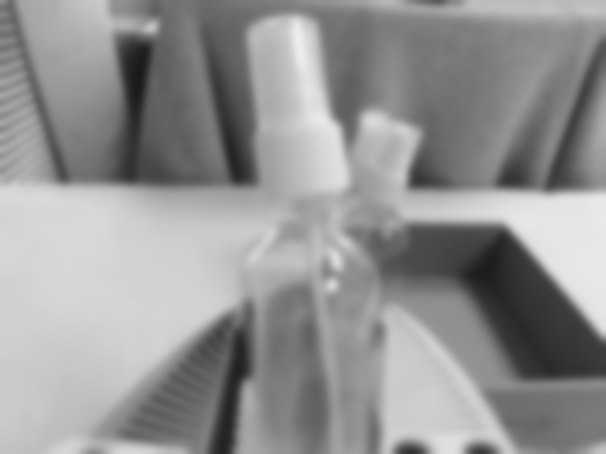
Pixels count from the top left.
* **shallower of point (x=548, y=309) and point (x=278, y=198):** point (x=278, y=198)
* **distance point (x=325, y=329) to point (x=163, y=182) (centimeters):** 50
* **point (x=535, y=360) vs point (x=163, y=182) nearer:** point (x=535, y=360)
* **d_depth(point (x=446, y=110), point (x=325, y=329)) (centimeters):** 41
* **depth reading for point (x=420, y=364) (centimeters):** 10
